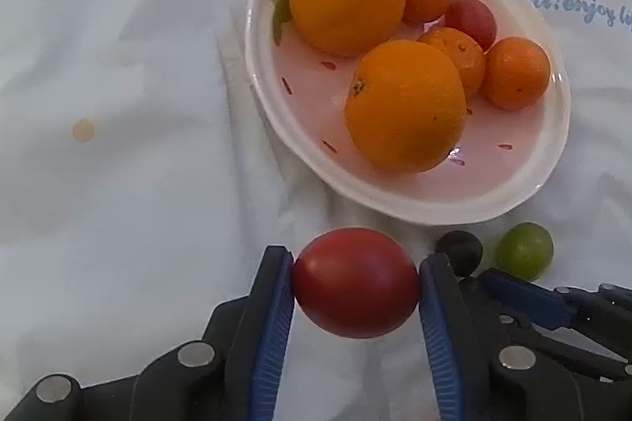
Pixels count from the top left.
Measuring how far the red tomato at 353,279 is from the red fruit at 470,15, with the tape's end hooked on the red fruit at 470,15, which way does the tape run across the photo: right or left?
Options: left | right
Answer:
left
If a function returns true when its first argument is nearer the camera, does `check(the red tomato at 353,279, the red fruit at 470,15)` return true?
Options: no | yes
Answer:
yes
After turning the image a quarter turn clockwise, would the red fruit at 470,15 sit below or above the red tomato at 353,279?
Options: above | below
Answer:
below
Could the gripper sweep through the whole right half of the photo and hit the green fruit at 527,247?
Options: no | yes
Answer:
yes
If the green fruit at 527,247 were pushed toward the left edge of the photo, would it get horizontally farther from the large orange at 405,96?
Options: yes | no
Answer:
no
